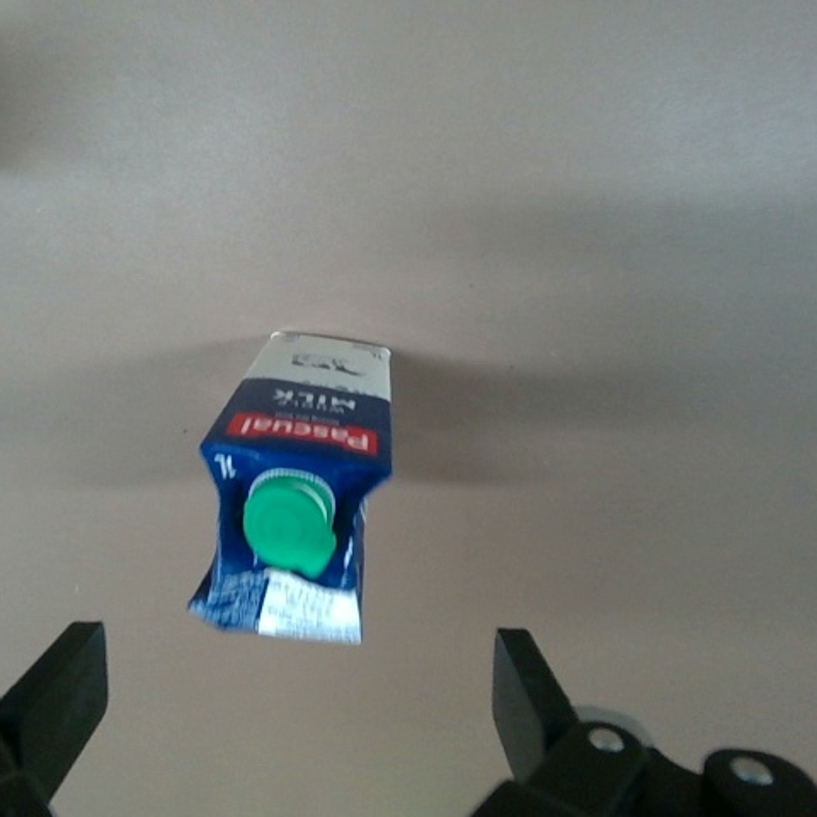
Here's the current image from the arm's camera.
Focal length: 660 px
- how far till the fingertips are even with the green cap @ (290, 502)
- 2.6 in
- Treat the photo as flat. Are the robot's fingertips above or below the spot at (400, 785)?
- above
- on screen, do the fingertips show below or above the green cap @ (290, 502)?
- below
